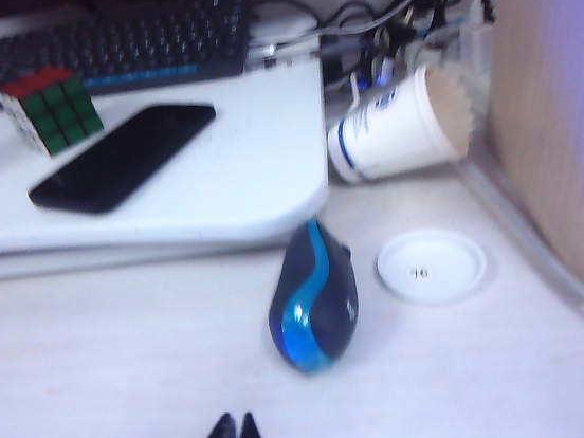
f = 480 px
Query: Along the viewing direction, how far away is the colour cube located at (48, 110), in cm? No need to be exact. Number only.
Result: 42
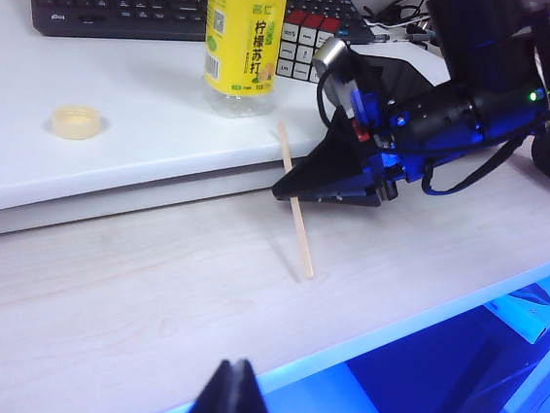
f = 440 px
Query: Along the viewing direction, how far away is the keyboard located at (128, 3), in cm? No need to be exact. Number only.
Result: 52
